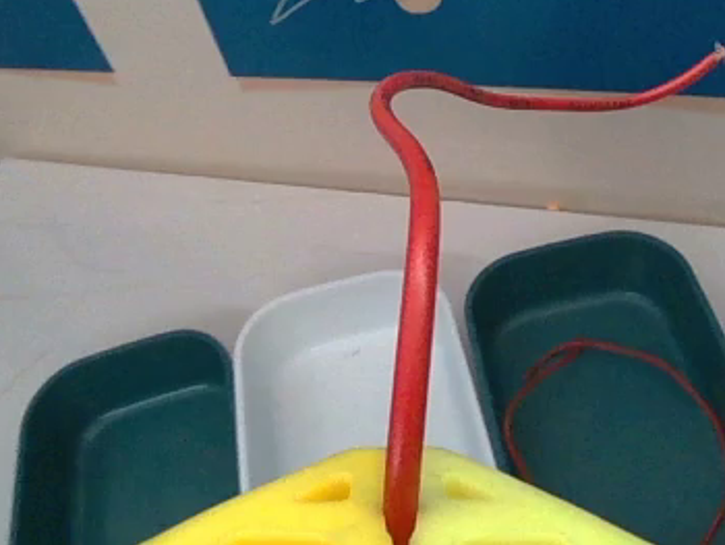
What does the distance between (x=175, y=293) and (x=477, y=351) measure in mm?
309

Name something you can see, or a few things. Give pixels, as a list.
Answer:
- single red cable [413,241]

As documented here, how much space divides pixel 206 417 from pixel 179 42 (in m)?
0.317

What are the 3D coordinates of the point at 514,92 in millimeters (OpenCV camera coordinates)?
(120, -142, 628)

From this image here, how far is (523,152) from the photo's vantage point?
680 millimetres

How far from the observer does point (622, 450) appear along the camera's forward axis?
1.865 ft

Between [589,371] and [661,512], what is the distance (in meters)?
0.111

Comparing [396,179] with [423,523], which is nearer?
[423,523]

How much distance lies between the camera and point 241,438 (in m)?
0.567

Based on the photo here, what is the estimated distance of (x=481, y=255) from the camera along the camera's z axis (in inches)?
27.52

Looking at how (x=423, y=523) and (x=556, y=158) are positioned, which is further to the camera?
(x=556, y=158)

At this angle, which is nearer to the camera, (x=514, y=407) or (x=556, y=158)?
(x=514, y=407)

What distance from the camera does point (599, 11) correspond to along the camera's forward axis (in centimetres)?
54.4

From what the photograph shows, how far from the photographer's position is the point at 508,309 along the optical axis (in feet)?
2.085

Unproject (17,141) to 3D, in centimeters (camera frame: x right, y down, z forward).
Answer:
(-38.2, -14.5, 90.2)

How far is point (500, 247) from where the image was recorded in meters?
0.699

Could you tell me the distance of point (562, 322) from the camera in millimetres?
637

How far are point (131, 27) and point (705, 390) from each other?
1.795ft
